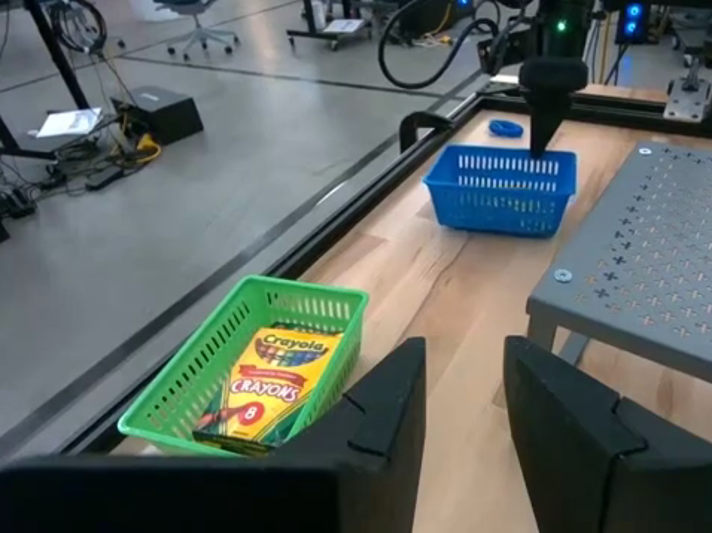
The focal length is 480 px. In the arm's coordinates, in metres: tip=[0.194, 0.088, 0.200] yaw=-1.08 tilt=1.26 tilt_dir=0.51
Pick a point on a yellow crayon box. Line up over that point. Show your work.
Yellow crayon box: pixel (273, 375)
Going straight down, the gripper lands at: (471, 525)
Gap right in the image ≈ -0.132 m
Gap up in the image ≈ 0.152 m
Image right, in the arm's axes = (cos(yaw), sin(yaw)) = (cos(-1.08), sin(-1.08)) = (0.471, -0.882)
Image up, in the arm's axes = (-sin(yaw), cos(yaw)) = (0.882, 0.471)
Move = gap right × image right + gap up × image up = -0.132 × (0.471, -0.882) + 0.152 × (0.882, 0.471) = (0.072, 0.188) m
Target = tip + move = (0.194, 0.088) + (0.072, 0.188) = (0.266, 0.276) m
Length of the move = √(0.072² + 0.188²) = 0.201 m
Lined up to begin with (within 0.02 m)? 0.201 ≥ 0.02, so no
